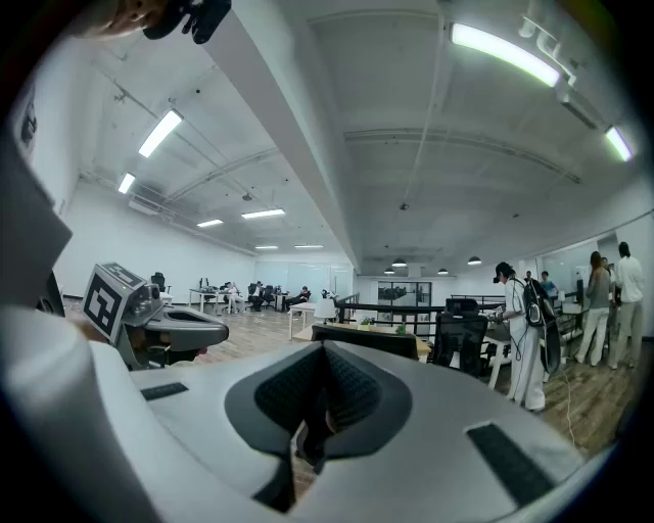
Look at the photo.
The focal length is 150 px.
From where this photo was taken, how far away is pixel (439, 343)? Tell me briefly. Looks like 128 centimetres.
Can you tell how far pixel (460, 286) is from the camera? Tell me briefly. 500 centimetres.
Please report the distance between the lens and pixel (398, 163). Tell me briefly. It's about 246 centimetres away.
Next: depth of pixel (318, 270) minus depth of pixel (323, 312). Tell me briefly. Close to 479 centimetres.
